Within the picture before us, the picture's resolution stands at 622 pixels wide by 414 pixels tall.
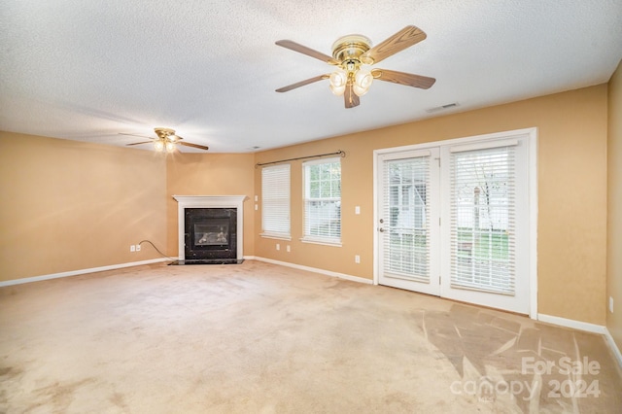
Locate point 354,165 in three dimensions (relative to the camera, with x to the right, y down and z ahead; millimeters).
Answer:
(720, -687, 4645)

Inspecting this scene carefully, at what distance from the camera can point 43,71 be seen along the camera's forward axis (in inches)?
95.9

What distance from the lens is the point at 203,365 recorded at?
2.18 meters

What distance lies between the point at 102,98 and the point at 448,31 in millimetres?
3444

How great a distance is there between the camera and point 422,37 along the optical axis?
5.16 feet

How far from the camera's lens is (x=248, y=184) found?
6.42m

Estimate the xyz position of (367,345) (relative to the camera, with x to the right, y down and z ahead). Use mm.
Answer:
(509, 1239, 2498)

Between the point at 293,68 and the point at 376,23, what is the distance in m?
0.82

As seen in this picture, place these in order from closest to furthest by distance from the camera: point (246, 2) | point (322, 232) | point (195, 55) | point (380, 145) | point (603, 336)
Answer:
point (246, 2) < point (195, 55) < point (603, 336) < point (380, 145) < point (322, 232)

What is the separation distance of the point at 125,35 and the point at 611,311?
461cm

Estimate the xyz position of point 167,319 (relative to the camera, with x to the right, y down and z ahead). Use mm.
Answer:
(-1580, 1237, 3076)

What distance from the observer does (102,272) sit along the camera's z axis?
5.20 meters

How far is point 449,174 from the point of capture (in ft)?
12.0

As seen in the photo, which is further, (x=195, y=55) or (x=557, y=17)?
(x=195, y=55)

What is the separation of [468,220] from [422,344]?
1767 mm

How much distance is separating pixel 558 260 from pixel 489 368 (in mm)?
1646

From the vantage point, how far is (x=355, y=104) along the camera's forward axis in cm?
245

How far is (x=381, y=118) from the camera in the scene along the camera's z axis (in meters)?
3.87

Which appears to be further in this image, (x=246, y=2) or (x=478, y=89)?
(x=478, y=89)

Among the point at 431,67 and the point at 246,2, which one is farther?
the point at 431,67

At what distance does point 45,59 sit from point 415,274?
4.57 m

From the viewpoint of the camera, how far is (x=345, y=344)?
252 centimetres

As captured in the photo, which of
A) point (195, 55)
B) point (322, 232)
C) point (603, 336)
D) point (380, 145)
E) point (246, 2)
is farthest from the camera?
point (322, 232)
